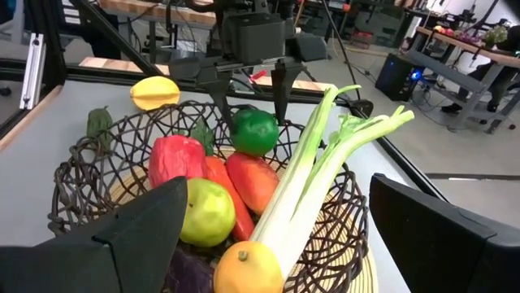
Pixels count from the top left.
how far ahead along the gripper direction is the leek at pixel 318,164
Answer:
about 196mm
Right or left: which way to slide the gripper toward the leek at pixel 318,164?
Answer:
right
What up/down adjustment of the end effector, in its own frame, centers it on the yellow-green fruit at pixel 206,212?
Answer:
105mm down
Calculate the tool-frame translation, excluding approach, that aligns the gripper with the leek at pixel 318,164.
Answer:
63mm right; 81mm down
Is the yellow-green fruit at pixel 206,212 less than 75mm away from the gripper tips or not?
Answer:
no
